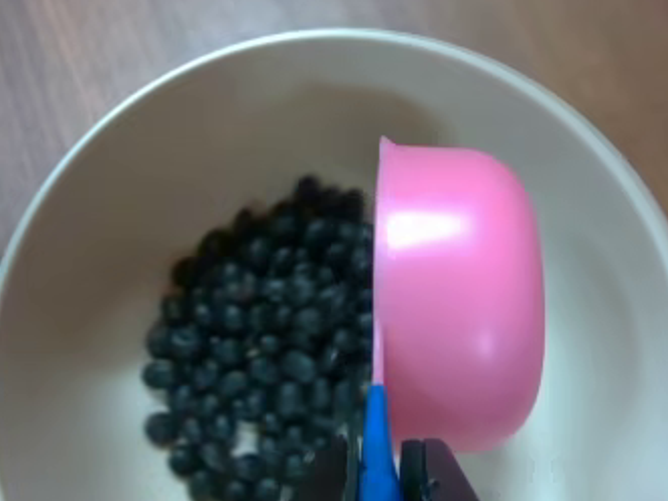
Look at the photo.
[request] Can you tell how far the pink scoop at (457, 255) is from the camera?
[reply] 13 cm.
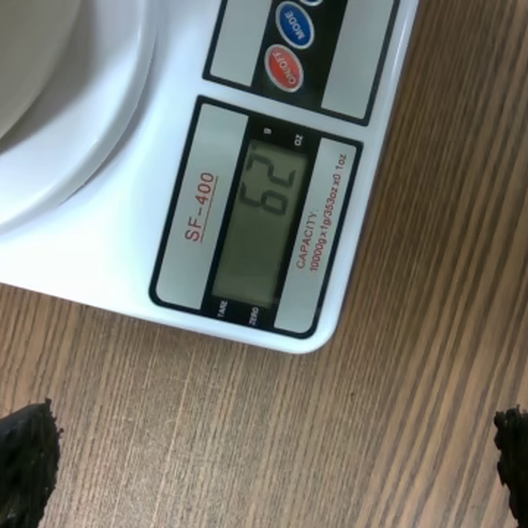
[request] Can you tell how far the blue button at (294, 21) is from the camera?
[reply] 15 cm.
